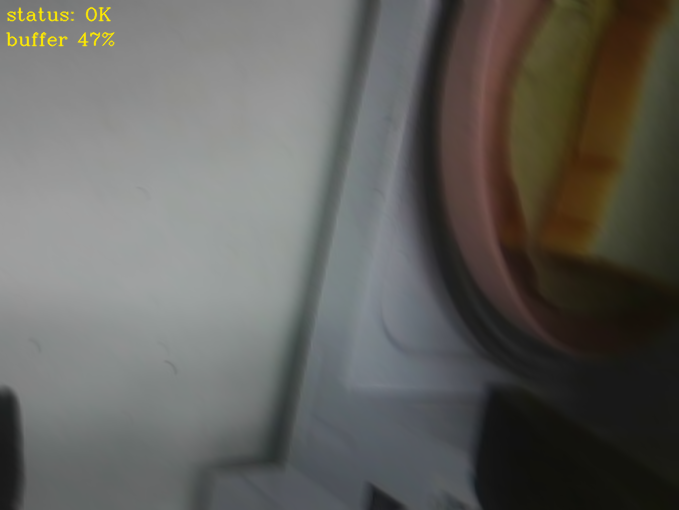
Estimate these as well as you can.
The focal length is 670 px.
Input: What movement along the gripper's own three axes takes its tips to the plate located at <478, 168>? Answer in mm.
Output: right by 85 mm, up by 18 mm, forward by 136 mm
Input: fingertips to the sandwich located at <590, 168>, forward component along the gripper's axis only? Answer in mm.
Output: 154 mm
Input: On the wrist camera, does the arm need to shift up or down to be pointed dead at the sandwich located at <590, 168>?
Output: up
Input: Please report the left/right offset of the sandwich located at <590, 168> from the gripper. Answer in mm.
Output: right by 136 mm
